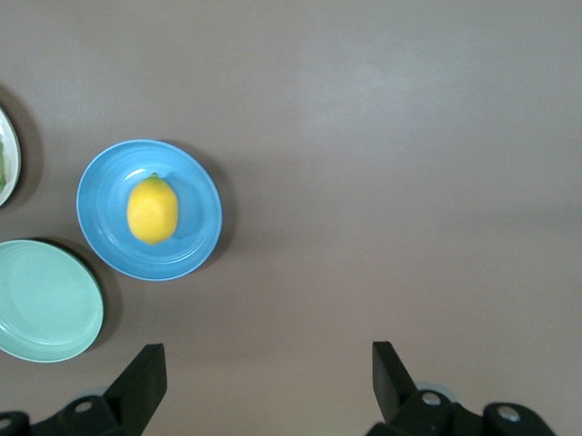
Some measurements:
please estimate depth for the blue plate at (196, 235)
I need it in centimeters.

49.9 cm

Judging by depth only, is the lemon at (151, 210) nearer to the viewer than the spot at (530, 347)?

Yes

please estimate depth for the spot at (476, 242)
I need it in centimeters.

50.2 cm

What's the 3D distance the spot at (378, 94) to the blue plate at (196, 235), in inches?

12.3 in

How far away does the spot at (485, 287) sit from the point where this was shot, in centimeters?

51.9 cm

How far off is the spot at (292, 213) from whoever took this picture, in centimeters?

49.8 cm

